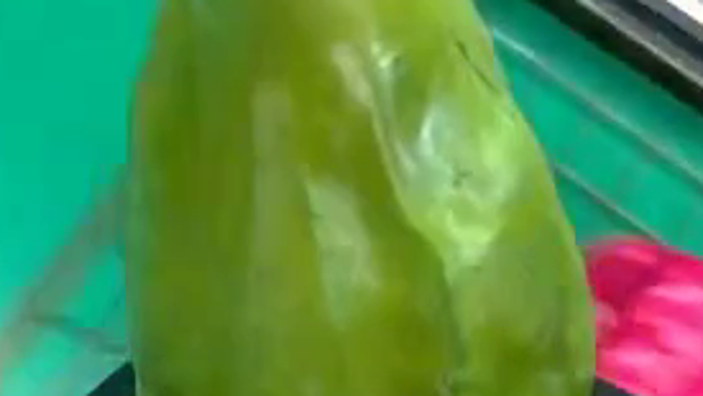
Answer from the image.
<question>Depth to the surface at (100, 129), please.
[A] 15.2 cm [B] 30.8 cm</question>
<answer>B</answer>
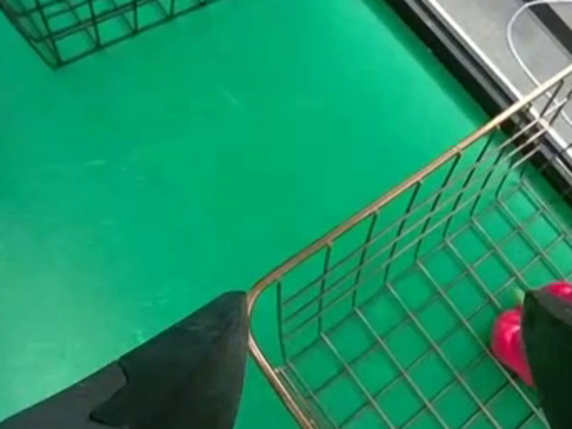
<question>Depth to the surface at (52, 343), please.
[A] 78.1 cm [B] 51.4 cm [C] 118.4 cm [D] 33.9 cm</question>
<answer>D</answer>
